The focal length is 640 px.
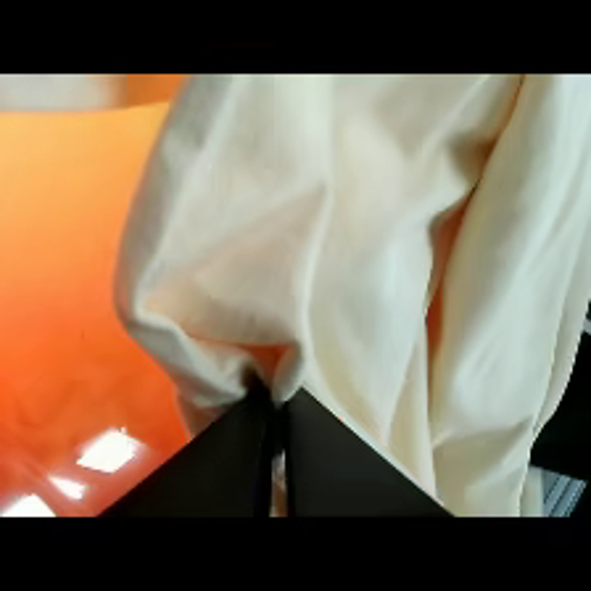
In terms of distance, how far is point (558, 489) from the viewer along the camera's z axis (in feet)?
2.022
